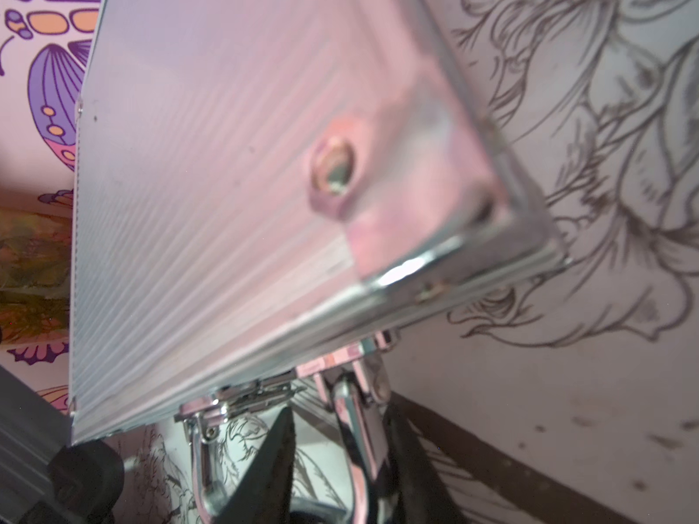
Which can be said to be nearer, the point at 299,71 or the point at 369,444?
the point at 299,71

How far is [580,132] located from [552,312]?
0.135ft

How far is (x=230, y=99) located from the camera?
62 mm

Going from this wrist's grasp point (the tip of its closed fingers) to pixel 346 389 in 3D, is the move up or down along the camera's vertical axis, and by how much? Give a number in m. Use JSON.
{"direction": "up", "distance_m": 0.019}

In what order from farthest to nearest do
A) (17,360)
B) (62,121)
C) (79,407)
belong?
(17,360) → (62,121) → (79,407)

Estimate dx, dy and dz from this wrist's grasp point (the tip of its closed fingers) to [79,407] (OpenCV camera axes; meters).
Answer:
(-0.124, 0.015, 0.039)

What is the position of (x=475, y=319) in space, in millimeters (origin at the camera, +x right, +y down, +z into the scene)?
(35, 15, 84)

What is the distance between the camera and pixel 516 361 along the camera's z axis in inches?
3.06

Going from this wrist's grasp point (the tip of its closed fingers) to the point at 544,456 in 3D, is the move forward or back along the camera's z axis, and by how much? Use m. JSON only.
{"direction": "back", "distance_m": 0.023}

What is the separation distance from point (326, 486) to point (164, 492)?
184mm

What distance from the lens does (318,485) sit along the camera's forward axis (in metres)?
0.117

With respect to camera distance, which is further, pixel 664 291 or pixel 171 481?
pixel 171 481

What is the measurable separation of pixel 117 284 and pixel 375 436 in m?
0.112

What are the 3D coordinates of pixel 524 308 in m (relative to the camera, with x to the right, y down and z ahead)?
(0.045, 0.011, 0.077)

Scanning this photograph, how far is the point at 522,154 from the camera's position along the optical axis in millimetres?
80

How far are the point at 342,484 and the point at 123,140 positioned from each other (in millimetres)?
159

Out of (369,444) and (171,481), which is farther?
(171,481)

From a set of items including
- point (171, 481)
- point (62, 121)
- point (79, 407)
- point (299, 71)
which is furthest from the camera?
point (62, 121)

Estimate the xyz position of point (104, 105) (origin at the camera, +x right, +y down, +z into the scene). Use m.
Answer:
(-0.132, -0.079, 0.152)

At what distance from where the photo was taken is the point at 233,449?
16.0 cm

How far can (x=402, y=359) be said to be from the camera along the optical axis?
97 millimetres

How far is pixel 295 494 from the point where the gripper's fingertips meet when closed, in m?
0.055

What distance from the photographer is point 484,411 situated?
0.267 ft

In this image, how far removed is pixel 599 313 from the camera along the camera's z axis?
0.068 metres

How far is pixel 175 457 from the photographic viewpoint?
20.8 centimetres

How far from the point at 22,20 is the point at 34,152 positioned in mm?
147
